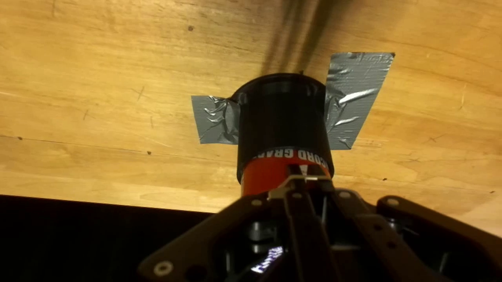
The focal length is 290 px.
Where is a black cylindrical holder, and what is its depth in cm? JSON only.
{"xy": [279, 99], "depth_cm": 23.1}
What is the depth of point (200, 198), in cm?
42.0
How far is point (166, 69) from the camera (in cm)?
23.6
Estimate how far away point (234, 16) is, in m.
0.199
